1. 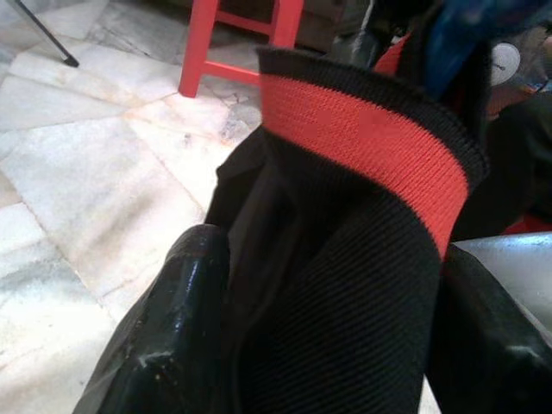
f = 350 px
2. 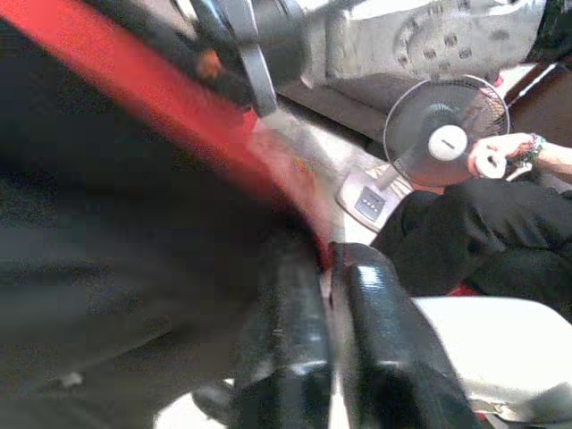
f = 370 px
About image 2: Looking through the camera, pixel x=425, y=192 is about 762 mm away.
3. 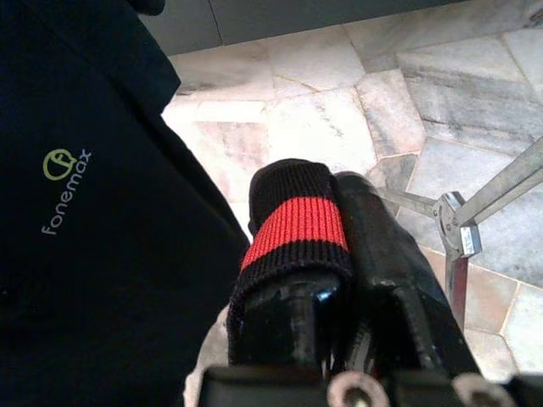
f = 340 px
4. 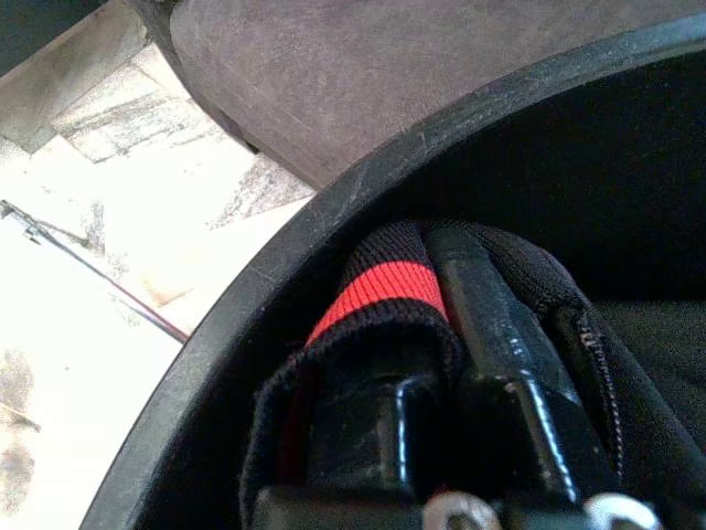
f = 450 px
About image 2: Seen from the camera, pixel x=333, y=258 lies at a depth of 75 mm.
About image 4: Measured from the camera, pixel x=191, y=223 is 1001 mm away.
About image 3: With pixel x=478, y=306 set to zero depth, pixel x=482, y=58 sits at 251 mm.
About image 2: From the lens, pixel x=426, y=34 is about 188 mm away.
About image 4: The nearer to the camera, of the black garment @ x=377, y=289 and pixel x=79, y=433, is the black garment @ x=377, y=289.
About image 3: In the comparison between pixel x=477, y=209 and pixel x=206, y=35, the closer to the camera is pixel x=477, y=209.
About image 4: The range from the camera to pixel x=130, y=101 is 1199 mm.
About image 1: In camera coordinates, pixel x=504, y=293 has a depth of 69 mm.
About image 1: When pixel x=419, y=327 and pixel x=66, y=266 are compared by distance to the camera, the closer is pixel x=419, y=327.
